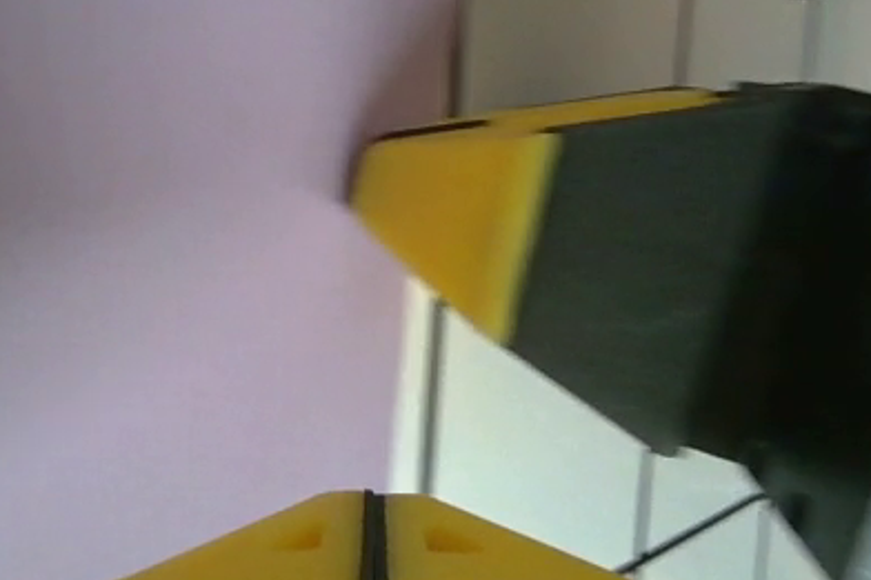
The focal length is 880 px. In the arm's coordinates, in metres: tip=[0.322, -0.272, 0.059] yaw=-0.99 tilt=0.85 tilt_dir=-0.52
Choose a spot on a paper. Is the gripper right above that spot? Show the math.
Paper: at (145, 232)
Going straight down, the gripper lands at: (111, 409)
Offset right in the picture ≈ 0.007 m
Offset up in the picture ≈ 0.027 m
Picture right, in the arm's axes = (cos(yaw), sin(yaw)) = (cos(-0.99), sin(-0.99)) = (0.549, -0.836)
Picture up, in the arm's axes = (-sin(yaw), cos(yaw)) = (0.836, 0.549)
Move = offset right × picture right + offset up × picture up = 0.007 × (0.549, -0.836) + 0.027 × (0.836, 0.549) = (0.026, 0.009) m
Goal = tip + move = (0.322, -0.272) + (0.026, 0.009) = (0.348, -0.263) m
Length of the move = √(0.026² + 0.009²) = 0.028 m
Lined up (within 0.02 m)? 0.028 ≥ 0.02, so no
